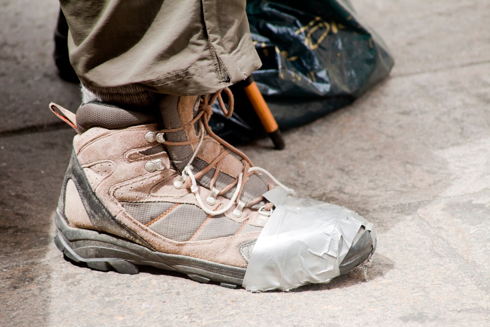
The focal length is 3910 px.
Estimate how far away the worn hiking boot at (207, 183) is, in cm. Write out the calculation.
Edges: (54, 240), (375, 232)
Real size ≈ 28.1 cm
Apparent size = sqrt((375 - 54)^2 + (240 - 232)^2) = 321 px
Distance from the camera = focal length * real size / apparent size = 3910 * 28.1 / 321 = 342.3 cm
